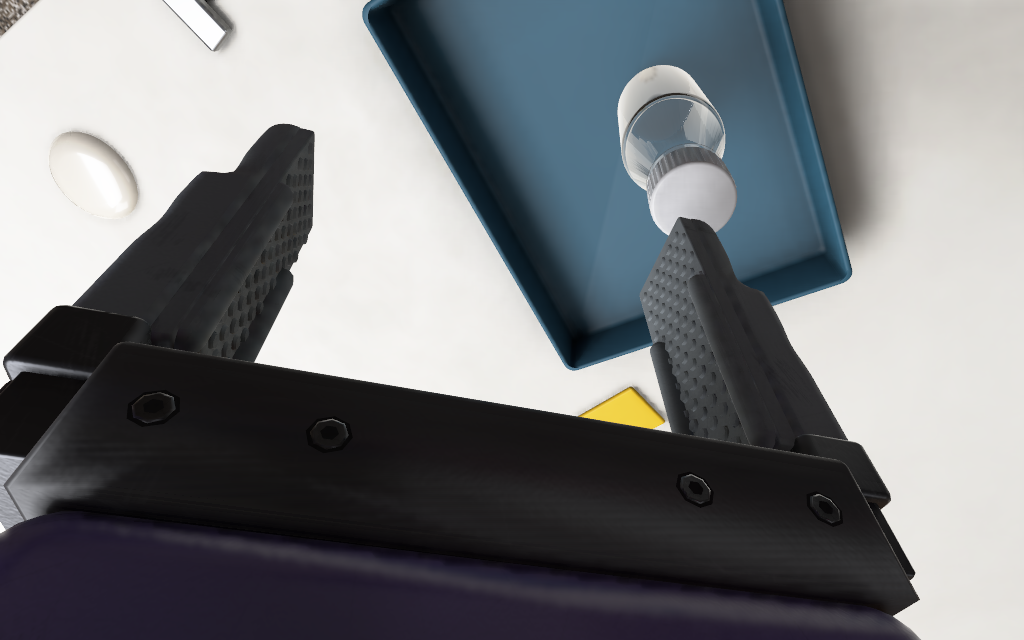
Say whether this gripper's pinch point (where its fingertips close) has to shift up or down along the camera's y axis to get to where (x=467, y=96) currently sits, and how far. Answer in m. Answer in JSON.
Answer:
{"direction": "up", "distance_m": 0.089}

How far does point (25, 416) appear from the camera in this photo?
0.064 metres

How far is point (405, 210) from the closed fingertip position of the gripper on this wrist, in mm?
195

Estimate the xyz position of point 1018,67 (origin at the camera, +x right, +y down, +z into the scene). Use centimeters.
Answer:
(23.0, -11.5, 25.3)

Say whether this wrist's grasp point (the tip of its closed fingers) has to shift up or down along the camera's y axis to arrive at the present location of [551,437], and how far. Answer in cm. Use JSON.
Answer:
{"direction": "down", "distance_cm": 4.1}

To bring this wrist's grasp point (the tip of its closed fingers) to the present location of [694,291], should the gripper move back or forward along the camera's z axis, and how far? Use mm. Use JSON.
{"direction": "back", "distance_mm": 25}

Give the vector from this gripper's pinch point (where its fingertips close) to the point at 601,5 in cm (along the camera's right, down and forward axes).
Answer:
(4.6, -11.9, 10.8)

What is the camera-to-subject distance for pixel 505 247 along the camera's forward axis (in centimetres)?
30.6

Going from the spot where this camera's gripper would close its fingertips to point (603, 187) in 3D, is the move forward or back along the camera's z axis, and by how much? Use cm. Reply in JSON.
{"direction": "forward", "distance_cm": 15.5}

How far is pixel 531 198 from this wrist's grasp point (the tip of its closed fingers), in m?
0.170

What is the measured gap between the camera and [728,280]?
5.03 inches

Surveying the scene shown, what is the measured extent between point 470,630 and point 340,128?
0.308 m

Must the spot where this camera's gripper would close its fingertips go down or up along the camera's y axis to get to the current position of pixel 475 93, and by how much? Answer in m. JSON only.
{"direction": "up", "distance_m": 0.090}

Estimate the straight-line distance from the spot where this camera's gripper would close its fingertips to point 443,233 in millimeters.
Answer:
192

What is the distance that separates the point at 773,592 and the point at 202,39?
1.127ft

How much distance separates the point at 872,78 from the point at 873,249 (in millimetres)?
92

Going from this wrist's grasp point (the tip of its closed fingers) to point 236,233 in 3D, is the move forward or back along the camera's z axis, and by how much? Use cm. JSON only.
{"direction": "back", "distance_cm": 5.3}

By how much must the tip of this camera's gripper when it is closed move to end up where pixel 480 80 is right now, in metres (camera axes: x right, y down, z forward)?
(-0.011, -0.095, 0.133)

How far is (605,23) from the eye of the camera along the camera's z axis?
0.862 ft

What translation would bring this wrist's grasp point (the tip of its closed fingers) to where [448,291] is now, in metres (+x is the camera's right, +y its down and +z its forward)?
(-0.036, 0.008, 0.209)
